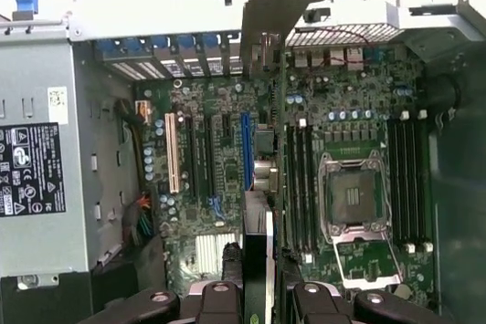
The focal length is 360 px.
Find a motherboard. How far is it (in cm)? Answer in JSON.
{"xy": [353, 144], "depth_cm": 40.4}
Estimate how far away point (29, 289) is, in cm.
25.2
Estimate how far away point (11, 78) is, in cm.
25.0
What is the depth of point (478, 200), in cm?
32.8
